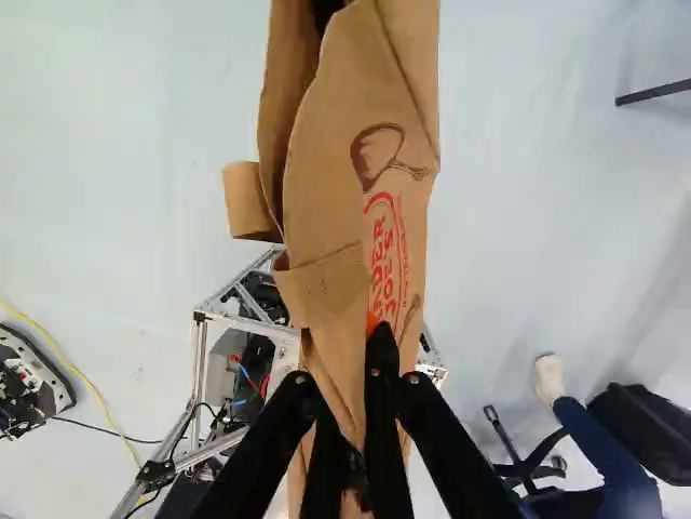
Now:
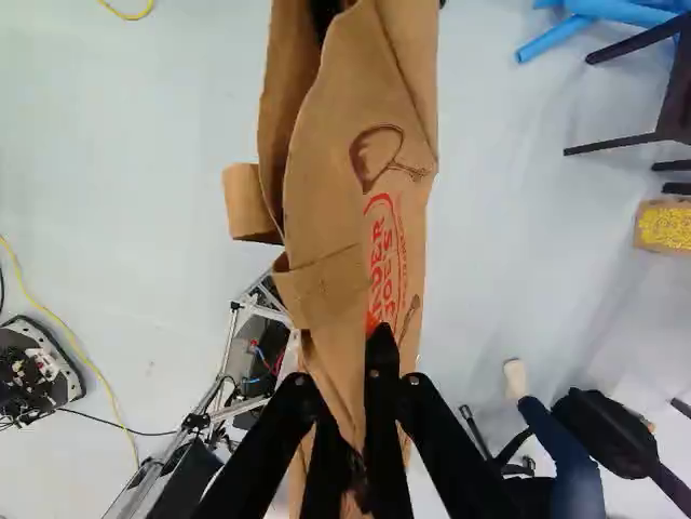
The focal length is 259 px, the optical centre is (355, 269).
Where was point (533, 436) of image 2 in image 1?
[568, 437]
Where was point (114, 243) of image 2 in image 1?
[82, 239]
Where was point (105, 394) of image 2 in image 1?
[96, 402]
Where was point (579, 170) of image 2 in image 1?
[631, 124]
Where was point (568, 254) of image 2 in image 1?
[616, 230]
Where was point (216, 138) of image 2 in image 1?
[183, 105]
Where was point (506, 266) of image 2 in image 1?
[541, 247]
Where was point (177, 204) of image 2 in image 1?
[146, 190]
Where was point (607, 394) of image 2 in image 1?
[650, 388]
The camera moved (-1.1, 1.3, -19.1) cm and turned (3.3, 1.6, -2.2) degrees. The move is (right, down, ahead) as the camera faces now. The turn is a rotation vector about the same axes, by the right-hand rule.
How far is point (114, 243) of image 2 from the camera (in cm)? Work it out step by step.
Same point in image 1: (82, 239)
Lens distortion: too large to triangulate
Estimated depth ~ 122.1 cm
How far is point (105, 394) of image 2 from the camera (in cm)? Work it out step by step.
Same point in image 1: (96, 402)
Lens distortion: too large to triangulate
Estimated depth ~ 148.6 cm
